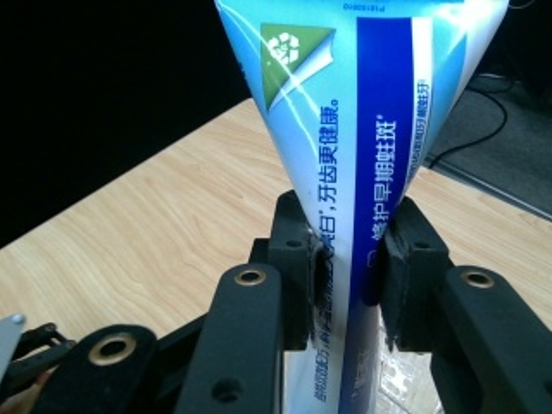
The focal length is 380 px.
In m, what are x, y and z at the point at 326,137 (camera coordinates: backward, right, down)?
(-0.074, 0.010, -0.014)

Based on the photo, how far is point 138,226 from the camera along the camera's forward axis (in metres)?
0.47

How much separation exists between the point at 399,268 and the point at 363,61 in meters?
0.04

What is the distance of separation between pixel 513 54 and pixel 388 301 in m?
1.84

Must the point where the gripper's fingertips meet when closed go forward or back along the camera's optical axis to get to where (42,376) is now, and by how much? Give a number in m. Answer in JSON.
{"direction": "forward", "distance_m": 0.202}

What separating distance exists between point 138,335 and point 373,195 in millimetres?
51

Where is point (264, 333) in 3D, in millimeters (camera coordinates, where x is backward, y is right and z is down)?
(-59, -2, 20)

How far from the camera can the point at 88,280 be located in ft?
1.40

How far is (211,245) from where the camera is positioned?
1.405 feet

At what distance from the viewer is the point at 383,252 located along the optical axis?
0.274 feet

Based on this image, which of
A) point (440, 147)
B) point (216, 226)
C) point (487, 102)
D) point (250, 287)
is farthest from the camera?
point (487, 102)

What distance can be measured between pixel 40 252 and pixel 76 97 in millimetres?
381

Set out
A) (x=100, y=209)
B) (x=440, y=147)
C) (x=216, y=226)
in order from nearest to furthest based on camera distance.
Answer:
1. (x=216, y=226)
2. (x=100, y=209)
3. (x=440, y=147)

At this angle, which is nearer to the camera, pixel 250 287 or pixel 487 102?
pixel 250 287

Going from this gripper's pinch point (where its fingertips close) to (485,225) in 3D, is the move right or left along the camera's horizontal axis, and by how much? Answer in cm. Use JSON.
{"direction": "right", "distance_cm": 20.5}

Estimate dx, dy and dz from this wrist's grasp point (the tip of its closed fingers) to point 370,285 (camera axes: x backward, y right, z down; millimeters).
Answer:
(24, 3, 10)

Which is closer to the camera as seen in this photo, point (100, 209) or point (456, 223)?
point (456, 223)

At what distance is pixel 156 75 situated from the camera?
807mm

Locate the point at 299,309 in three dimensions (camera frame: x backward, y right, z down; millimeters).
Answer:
(-81, 5, 22)

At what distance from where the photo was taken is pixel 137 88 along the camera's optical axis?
2.607ft

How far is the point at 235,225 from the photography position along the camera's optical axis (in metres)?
0.44

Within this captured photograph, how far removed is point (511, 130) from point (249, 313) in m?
1.73

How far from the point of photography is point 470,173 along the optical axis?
1.33 m

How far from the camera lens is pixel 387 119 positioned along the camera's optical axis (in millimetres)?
70

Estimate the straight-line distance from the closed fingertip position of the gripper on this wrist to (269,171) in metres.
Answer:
0.39

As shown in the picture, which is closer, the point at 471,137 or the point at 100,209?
the point at 100,209

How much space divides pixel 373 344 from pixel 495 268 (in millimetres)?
313
